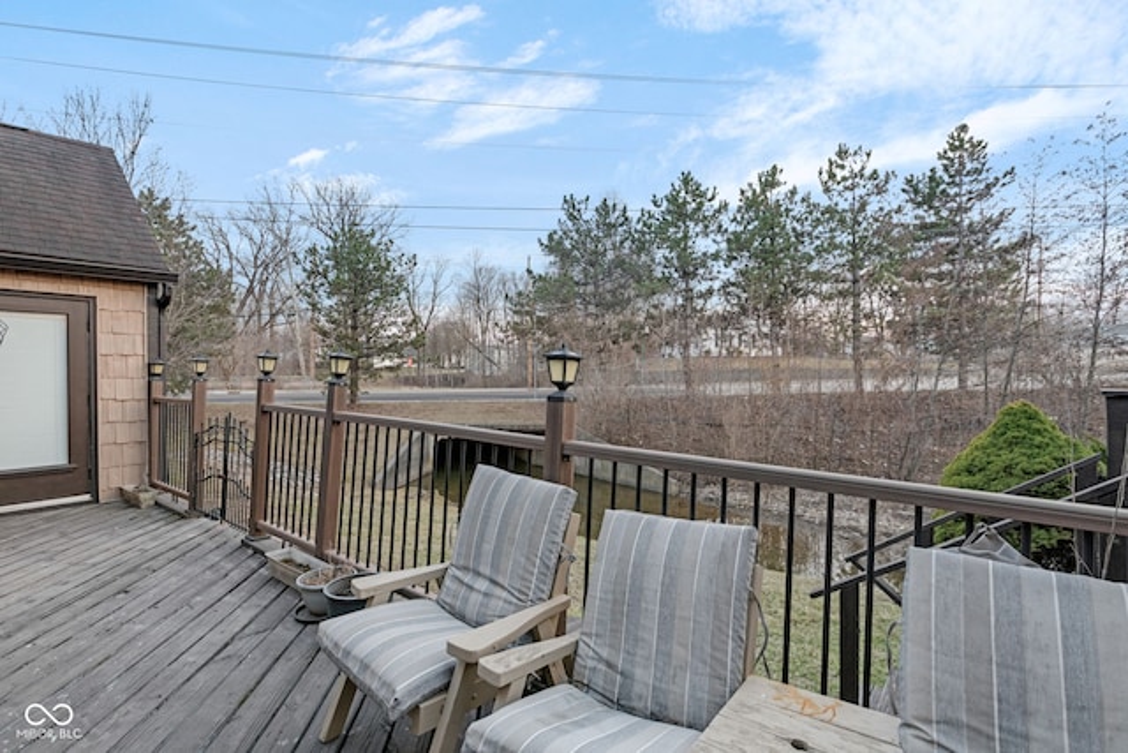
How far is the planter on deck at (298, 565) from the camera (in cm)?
358.8
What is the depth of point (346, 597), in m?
2.877
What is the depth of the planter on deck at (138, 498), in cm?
549.2
